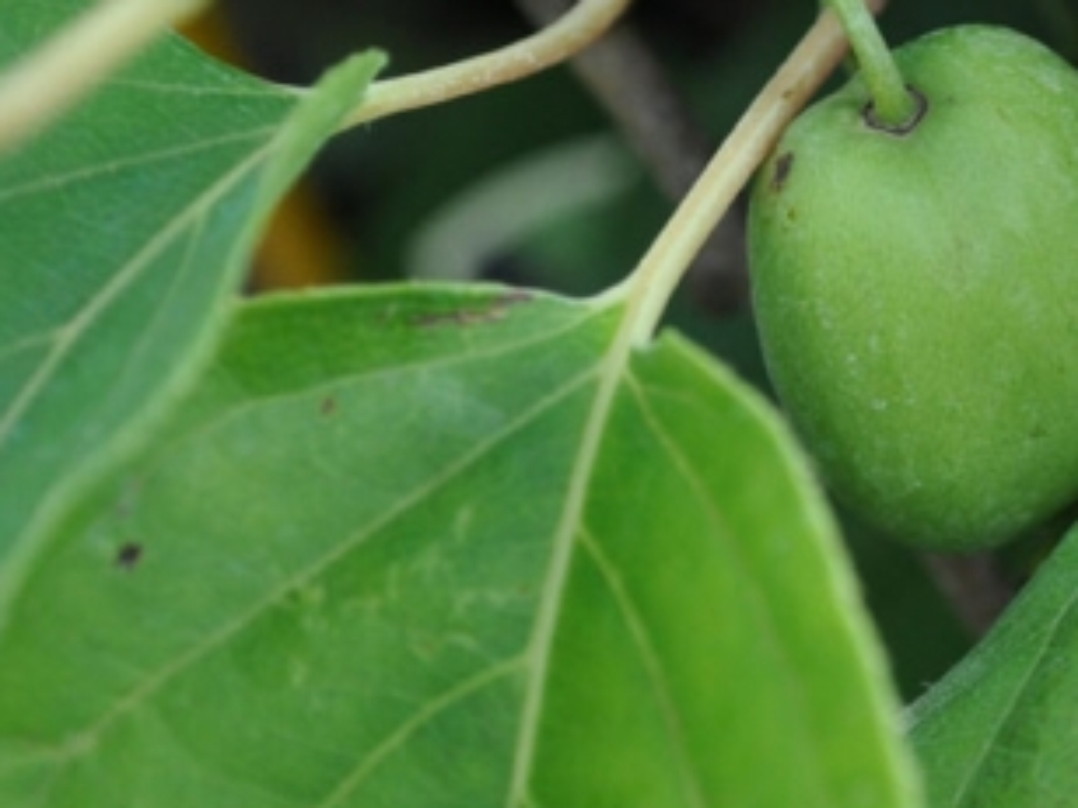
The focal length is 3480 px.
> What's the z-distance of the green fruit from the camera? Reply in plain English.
Depth: 17 cm.
